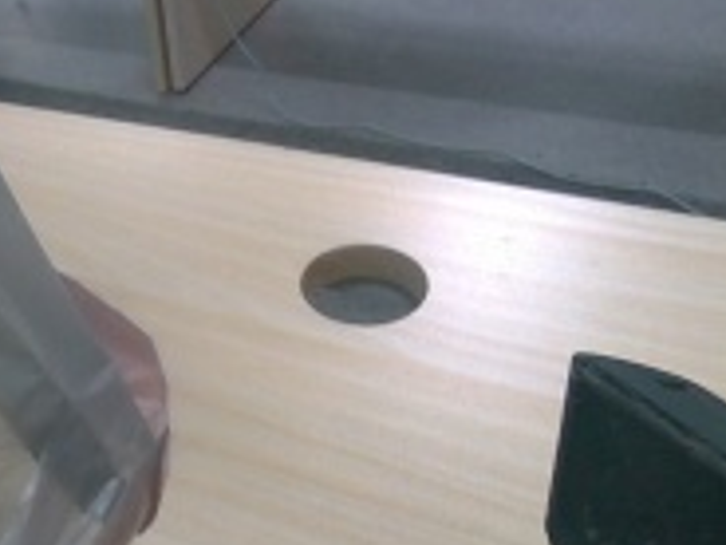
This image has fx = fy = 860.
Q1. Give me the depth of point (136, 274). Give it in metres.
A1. about 0.35 m

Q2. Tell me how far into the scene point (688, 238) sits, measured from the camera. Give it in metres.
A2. about 0.38 m

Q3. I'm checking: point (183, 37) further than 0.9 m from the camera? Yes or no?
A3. yes

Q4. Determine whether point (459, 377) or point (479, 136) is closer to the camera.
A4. point (459, 377)

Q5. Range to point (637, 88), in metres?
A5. about 1.81 m

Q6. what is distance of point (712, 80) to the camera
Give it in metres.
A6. about 1.83 m

